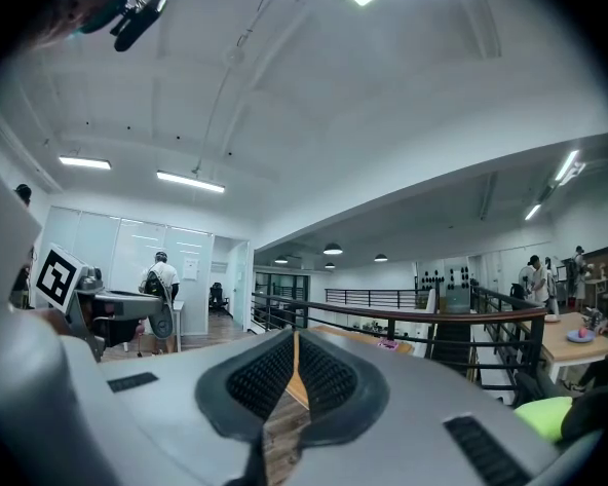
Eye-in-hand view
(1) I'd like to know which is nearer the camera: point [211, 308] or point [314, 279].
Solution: point [211, 308]
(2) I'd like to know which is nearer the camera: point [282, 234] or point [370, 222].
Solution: point [282, 234]
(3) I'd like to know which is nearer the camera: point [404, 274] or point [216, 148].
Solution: point [216, 148]
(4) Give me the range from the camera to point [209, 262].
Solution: 3.30 m
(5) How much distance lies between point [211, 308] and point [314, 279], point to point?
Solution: 5.48 m
